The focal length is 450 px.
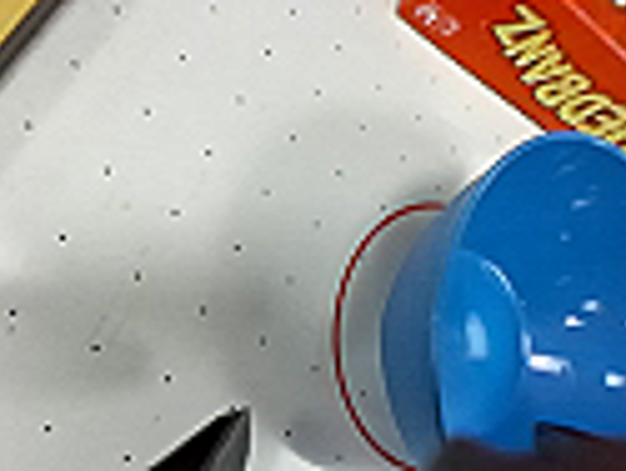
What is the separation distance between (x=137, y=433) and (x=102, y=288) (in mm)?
47

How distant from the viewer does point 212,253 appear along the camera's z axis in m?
0.16

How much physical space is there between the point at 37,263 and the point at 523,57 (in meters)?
0.23

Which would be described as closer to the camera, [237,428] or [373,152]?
[237,428]

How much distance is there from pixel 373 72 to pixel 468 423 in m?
0.17

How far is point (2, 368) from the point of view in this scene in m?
0.13

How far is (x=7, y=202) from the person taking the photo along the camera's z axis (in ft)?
0.44

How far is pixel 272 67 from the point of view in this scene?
0.18 meters

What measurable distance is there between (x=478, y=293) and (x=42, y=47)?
201 mm

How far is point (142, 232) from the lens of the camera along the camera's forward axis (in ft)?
0.49

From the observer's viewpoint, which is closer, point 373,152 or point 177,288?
point 177,288

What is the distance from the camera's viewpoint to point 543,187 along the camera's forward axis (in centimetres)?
18.7

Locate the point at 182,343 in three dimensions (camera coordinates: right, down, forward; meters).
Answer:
(-0.044, 0.036, 0.153)

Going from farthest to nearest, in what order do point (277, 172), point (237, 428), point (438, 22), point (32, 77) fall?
point (438, 22) → point (277, 172) → point (32, 77) → point (237, 428)

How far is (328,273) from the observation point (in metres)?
0.18

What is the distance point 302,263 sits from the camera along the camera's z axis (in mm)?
178

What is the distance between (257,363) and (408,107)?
135 mm

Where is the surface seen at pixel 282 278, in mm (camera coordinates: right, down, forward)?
(-12, 16, 173)

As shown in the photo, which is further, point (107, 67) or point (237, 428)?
point (107, 67)

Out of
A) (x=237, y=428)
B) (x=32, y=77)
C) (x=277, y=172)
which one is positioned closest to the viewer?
(x=237, y=428)

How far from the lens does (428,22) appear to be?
0.22 meters

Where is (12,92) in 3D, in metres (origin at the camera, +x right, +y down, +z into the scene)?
(-0.092, -0.044, 0.138)

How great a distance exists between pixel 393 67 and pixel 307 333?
0.13 meters
